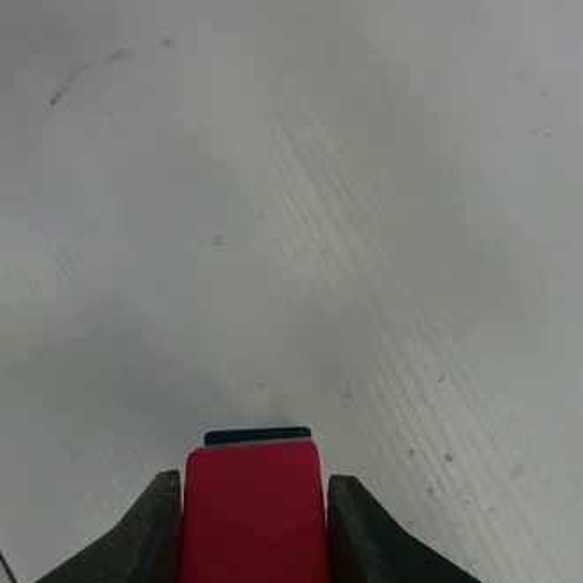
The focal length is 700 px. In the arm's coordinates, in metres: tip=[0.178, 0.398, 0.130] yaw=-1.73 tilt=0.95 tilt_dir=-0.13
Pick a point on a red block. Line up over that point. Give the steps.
Red block: at (257, 578)
Spot straight below the gripper: (261, 474)
Error right in the picture: about 0.000 m
Error up in the picture: about -0.017 m
Picture right, in the arm's axes = (cos(yaw), sin(yaw)) = (cos(-1.73), sin(-1.73)) = (-0.159, -0.987)
Picture up, in the arm's axes = (-sin(yaw), cos(yaw)) = (0.987, -0.159)
Move = error right * picture right + error up * picture up = 0.000 * (-0.159, -0.987) + (-0.017) * (0.987, -0.159) = (-0.017, 0.003) m
Goal = tip + move = (0.178, 0.398) + (-0.017, 0.003) = (0.161, 0.401) m
Length of the move = sqrt((-0.017)^2 + 0.003^2) = 0.017 m
Already lined up (within 0.02 m)? 0.017 < 0.02, so yes
